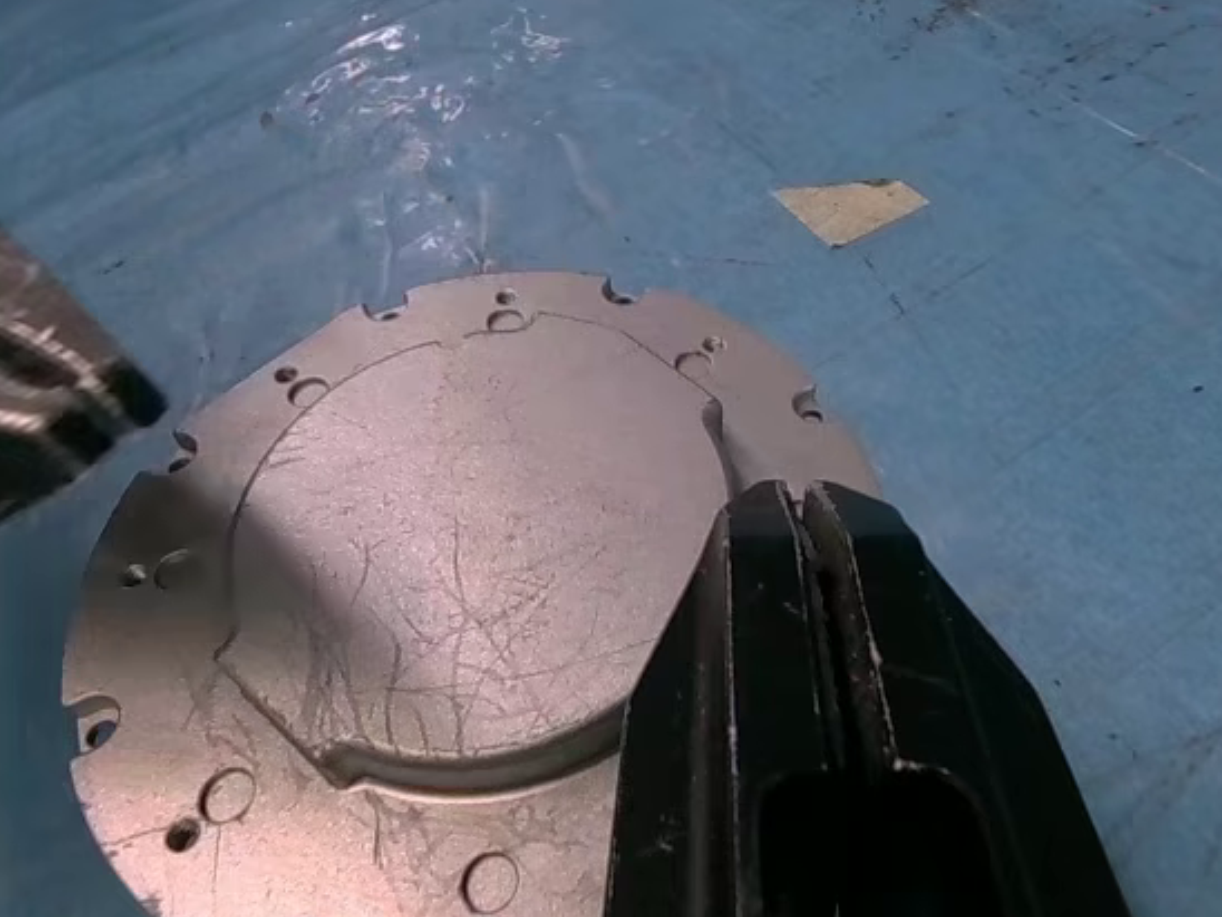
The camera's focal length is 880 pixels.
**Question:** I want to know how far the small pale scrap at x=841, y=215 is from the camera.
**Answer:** About 7.7 inches.

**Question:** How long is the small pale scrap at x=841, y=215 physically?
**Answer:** It comes to about 1.1 inches.

